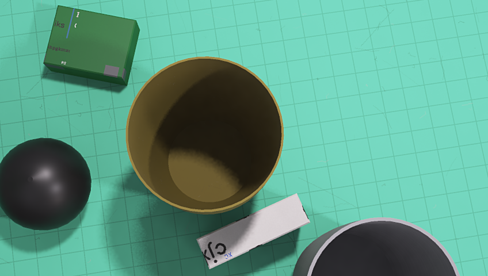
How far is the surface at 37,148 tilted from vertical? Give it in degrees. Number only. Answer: 48
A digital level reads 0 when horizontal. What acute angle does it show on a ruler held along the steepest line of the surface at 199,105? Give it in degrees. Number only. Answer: 80
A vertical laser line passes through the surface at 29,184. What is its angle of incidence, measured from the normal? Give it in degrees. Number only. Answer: 9
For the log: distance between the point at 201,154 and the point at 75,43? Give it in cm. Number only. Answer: 10.9
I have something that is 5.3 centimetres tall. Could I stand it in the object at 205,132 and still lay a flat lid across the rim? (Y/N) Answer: Y
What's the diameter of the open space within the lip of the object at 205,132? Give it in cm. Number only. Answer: 7.6
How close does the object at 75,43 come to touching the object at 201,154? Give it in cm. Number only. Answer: 4.2
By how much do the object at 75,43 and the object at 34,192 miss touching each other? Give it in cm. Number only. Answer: 4.8
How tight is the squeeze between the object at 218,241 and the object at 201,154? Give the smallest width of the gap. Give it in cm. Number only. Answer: 0.8
